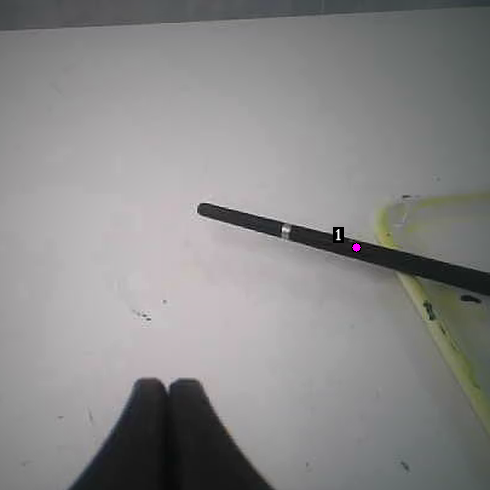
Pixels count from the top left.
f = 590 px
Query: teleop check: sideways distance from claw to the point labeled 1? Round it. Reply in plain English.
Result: Something like 11 cm right.
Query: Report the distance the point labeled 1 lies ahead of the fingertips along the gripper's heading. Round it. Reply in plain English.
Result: 21 cm or so.
